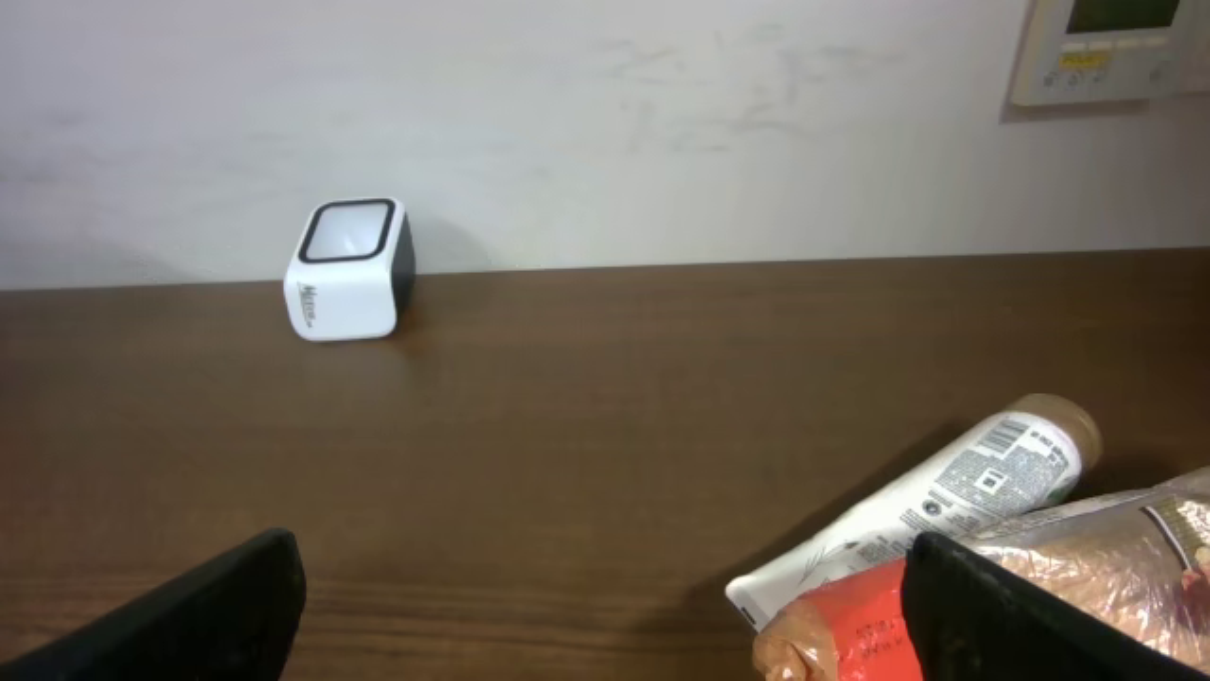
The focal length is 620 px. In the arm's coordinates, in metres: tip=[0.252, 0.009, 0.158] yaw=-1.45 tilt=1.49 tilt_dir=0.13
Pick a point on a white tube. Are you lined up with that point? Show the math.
White tube: pixel (931, 500)
Going straight down, the gripper lands: below the picture
Offset right in the picture ≈ 0.142 m
Offset up in the picture ≈ 0.144 m
Picture right, in the arm's axes = (cos(yaw), sin(yaw)) = (cos(-1.45), sin(-1.45)) = (0.121, -0.993)
Picture up, in the arm's axes = (-sin(yaw), cos(yaw)) = (0.993, 0.121)
Move = offset right × picture right + offset up × picture up = 0.142 × (0.121, -0.993) + 0.144 × (0.993, 0.121) = (0.160, -0.124) m
New position = tip + move = (0.252, 0.009) + (0.160, -0.124) = (0.412, -0.115) m
Length of the move = √(0.160² + (-0.124)²) = 0.202 m
Lined up (within 0.02 m)? 0.202 ≥ 0.02, so no
